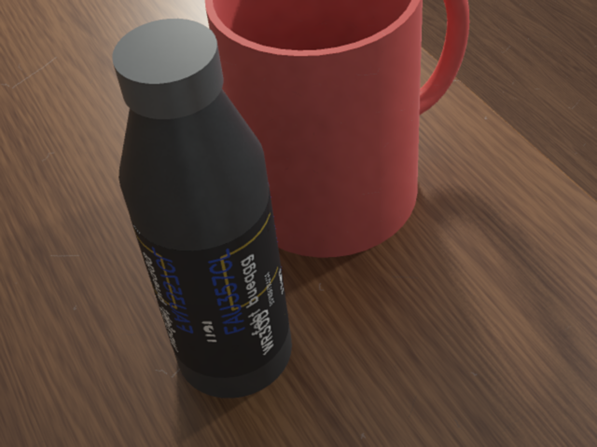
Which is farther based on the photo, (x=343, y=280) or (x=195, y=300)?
(x=343, y=280)

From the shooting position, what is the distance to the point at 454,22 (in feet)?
1.298

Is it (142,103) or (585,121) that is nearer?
(142,103)

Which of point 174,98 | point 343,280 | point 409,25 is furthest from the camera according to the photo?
point 343,280

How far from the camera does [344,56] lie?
31.7 cm

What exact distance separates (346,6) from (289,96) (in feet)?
0.265

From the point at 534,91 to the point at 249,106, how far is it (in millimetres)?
1225

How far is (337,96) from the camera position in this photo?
33.0cm

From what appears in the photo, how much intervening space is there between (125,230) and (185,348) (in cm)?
10.0

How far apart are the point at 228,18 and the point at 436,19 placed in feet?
4.373

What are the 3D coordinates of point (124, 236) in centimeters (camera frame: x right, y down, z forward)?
(-8.0, 0.6, 41.5)

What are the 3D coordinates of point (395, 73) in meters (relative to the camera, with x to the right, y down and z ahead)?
(0.036, -0.056, 0.337)

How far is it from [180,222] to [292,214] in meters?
0.109

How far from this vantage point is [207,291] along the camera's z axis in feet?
0.993

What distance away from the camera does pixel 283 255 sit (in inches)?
15.75

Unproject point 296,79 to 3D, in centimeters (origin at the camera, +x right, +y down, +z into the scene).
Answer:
(-0.1, -5.2, 32.4)

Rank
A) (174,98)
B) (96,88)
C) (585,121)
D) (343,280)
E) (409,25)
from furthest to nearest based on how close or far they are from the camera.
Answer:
(585,121) > (96,88) > (343,280) > (409,25) > (174,98)

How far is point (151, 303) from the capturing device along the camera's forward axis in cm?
38.8

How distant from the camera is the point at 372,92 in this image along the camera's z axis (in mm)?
335

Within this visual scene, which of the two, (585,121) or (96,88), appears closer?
(96,88)

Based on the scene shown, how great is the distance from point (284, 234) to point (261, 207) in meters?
0.101

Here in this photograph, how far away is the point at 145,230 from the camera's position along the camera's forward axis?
0.945ft

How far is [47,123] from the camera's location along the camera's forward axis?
18.61 inches
